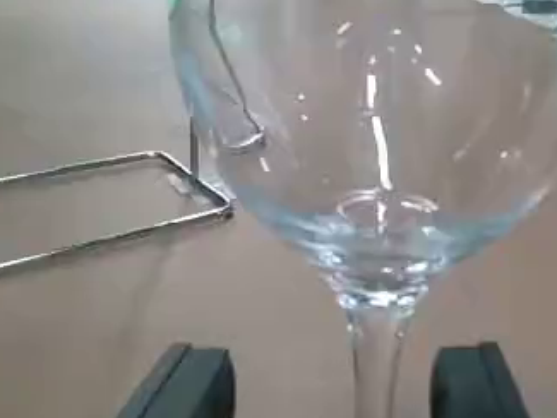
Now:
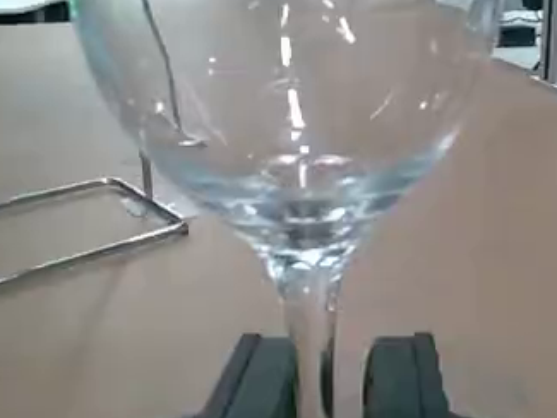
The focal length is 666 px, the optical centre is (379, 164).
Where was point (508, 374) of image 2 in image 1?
[548, 396]
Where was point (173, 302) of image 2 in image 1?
[217, 290]
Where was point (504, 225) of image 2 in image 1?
[548, 233]
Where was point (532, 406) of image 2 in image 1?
out of view
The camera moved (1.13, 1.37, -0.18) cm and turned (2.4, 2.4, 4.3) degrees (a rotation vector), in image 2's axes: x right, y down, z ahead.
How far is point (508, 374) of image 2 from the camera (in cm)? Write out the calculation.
Match in image 1: (548, 396)
Lens distortion: small
Without the rotation = (548, 396) rotated by (-2.4, -2.4, -4.3) degrees = (539, 413)
Shift in y = 413 - 374 = 39 px
Pixels from centre = 413 - 164 = 249 px
Depth = (focal length * move down - pixels from centre * move ahead) / shift = (666 * 1.37 - 249 * (-0.18)) / 39 = (912.42 - (-44.82)) / 39 = 957.24 / 39 = 24.5 cm
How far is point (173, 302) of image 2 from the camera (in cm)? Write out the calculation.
Match in image 1: (217, 290)
Lens distortion: small
Without the rotation = (217, 290) rotated by (-2.4, -2.4, -4.3) degrees = (197, 334)
Shift in y = 334 - 302 = 32 px
Pixels from centre = 334 - 164 = 170 px
Depth = (focal length * move down - pixels from centre * move ahead) / shift = (666 * 1.37 - 170 * (-0.18)) / 32 = (912.42 - (-30.6)) / 32 = 943.02 / 32 = 29.5 cm
